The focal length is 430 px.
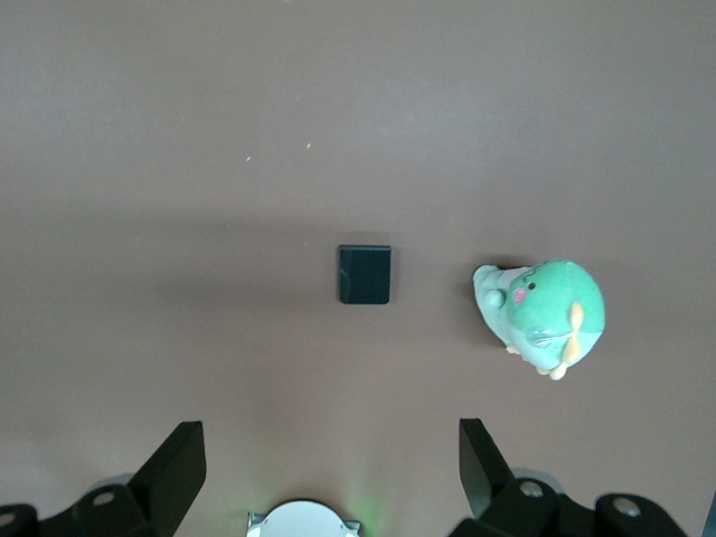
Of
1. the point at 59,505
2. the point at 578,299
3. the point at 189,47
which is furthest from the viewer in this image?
the point at 59,505

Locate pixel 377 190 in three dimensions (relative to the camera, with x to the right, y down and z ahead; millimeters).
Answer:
(23, -109, 594)

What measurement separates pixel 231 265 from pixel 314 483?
38.6 centimetres

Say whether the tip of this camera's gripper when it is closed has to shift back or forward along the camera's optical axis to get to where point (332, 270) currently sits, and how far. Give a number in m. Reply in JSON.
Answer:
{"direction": "forward", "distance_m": 0.458}

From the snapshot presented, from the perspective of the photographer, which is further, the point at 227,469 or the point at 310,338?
the point at 227,469

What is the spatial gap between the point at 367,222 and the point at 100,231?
1.244 ft

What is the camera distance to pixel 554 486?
70.8 cm

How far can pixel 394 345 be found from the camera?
0.650 metres

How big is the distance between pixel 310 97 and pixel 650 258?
0.527 meters

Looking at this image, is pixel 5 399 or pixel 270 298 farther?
pixel 5 399

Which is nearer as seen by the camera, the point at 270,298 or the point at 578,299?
the point at 578,299

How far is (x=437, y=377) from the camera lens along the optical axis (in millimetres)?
662

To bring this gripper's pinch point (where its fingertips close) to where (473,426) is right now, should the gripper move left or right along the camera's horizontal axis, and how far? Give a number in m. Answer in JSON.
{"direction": "right", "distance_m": 0.047}

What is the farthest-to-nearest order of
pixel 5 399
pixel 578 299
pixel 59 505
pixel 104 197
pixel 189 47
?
pixel 59 505
pixel 5 399
pixel 104 197
pixel 189 47
pixel 578 299

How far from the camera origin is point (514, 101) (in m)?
0.565

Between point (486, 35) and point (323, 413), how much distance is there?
582mm

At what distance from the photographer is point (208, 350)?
653 mm

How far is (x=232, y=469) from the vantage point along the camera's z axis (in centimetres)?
70.4

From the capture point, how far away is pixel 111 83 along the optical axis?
0.562 metres

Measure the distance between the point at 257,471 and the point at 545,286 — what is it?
21.21 inches

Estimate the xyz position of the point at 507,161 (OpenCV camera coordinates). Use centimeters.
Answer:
(19.8, -14.7, 58.4)

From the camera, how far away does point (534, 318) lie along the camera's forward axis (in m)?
0.462

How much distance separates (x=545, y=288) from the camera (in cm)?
46.1

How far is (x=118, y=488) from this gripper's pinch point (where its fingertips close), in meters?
0.075

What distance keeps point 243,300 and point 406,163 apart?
30.4cm

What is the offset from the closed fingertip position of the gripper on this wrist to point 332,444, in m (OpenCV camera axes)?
(-0.034, 0.220, 0.528)

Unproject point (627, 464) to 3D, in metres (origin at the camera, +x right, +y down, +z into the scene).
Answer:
(0.434, 0.317, 0.698)
